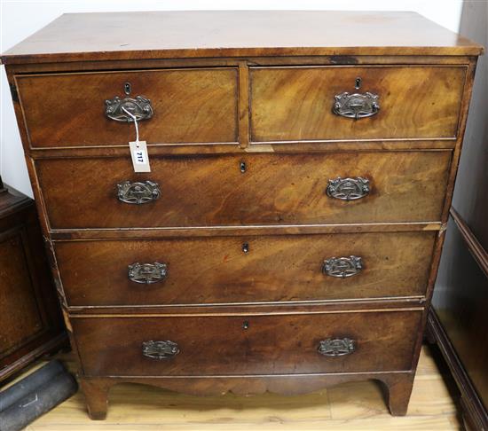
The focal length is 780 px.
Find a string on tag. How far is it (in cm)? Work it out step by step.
Location: (135, 124)
Endpoints: (122, 106), (138, 145)
Size in pixels = √((138 - 122)² + (145 - 106)²) = 42 px
Real size ≈ 8.9 cm
Depth = focal length · real size / size in pixels = 780 · 8.9 / 42 = 165.3 cm
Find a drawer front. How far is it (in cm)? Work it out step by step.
Location: (246, 190)
Endpoints: (43, 193), (444, 186)
Size in pixels = √((444 - 43)² + (193 - 186)²) = 401 px
Real size ≈ 90.3 cm
Depth = focal length · real size / size in pixels = 780 · 90.3 / 401 = 175.6 cm
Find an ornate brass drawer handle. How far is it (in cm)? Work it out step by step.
Location: (130, 106)
Endpoints: (105, 109), (152, 108)
Size in pixels = √((152 - 105)² + (109 - 108)²) = 47 px
Real size ≈ 9.9 cm
Depth = focal length · real size / size in pixels = 780 · 9.9 / 47 = 164.3 cm
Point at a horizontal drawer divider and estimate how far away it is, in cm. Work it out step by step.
Location: (237, 231)
Endpoints: (51, 234), (439, 226)
Size in pixels = √((439 - 51)² + (234 - 226)²) = 388 px
Real size ≈ 89.7 cm
Depth = focal length · real size / size in pixels = 780 · 89.7 / 388 = 180.3 cm
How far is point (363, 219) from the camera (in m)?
1.797
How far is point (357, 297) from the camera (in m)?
1.904
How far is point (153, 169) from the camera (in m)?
1.733
